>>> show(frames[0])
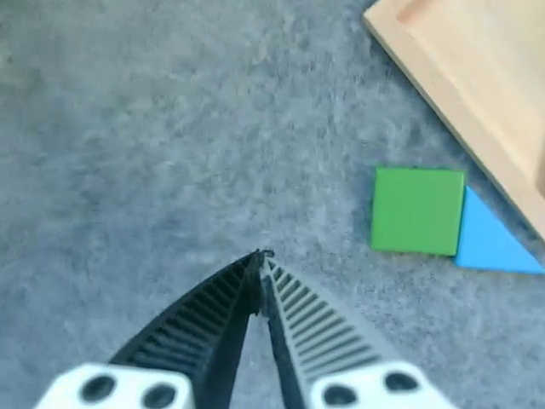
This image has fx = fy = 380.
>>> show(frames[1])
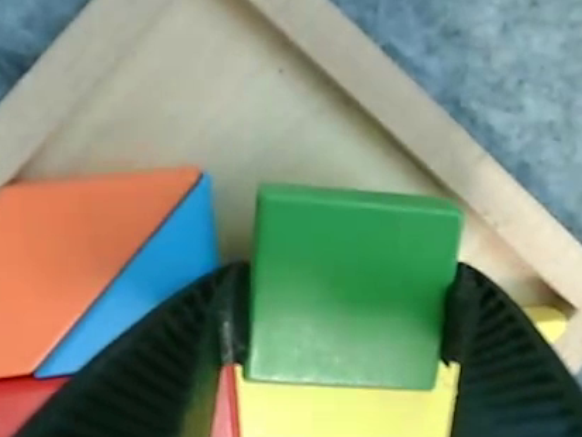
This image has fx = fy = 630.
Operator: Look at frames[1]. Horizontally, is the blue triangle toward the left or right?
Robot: left
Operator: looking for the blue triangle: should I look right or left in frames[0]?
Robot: right
